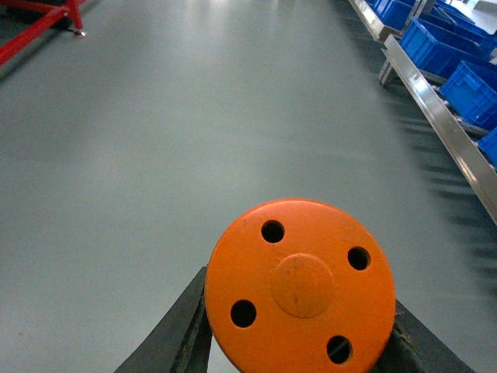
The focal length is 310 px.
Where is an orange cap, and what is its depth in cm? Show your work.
Pixel: (300, 289)
Edge pixels: (205, 285), (393, 285)
Apparent span = 393 - 205 = 188 px
Real span: about 4.5 cm
Distance from the camera = focal length * real span / apparent span = 310 * 4.5 / 188 = 7.4 cm
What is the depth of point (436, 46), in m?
1.712
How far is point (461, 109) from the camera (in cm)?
154.7
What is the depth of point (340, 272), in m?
0.072
